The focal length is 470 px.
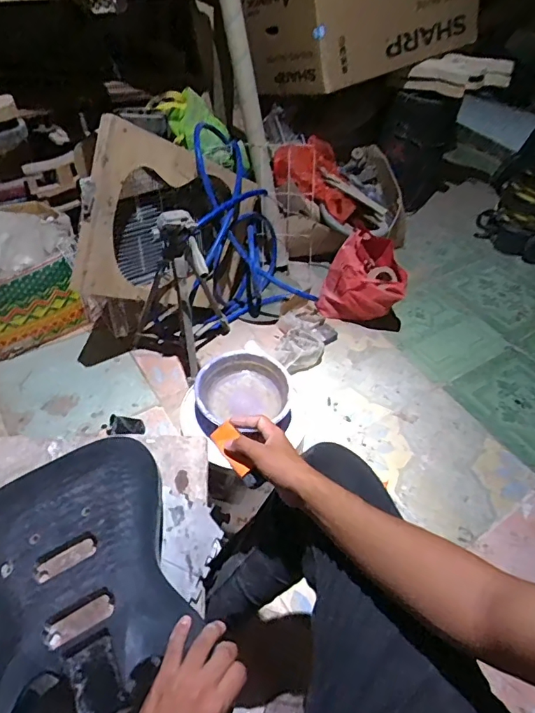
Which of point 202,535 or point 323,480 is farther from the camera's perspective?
point 202,535

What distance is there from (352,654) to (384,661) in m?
0.034

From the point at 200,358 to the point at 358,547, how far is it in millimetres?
1064

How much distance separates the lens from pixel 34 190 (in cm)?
148.5

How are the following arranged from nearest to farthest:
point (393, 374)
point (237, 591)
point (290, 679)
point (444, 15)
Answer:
1. point (237, 591)
2. point (290, 679)
3. point (393, 374)
4. point (444, 15)

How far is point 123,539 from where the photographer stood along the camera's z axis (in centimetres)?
62.4

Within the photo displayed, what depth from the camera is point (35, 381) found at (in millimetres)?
1446

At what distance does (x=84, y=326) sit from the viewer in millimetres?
1530

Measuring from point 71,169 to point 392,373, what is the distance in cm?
121.1

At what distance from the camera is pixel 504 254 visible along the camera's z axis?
1.939 meters

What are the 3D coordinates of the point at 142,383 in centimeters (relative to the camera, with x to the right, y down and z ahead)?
(-37.7, 8.2, 140.9)

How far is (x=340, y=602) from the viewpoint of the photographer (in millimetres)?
535

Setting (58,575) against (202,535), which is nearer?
(58,575)

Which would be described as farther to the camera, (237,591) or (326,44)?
(326,44)

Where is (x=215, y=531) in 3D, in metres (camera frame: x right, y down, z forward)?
(-0.081, 0.274, 0.730)

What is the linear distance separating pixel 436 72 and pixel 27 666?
205.5 centimetres

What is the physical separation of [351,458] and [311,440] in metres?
0.639

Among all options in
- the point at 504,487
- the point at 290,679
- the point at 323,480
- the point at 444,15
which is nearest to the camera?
the point at 323,480

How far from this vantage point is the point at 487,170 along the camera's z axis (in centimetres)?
249.4

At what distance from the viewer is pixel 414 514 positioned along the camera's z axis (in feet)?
3.937

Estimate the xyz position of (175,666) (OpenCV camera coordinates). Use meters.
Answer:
(-0.097, 0.325, 0.488)

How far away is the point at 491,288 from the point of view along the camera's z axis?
5.995 ft

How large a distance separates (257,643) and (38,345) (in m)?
1.071
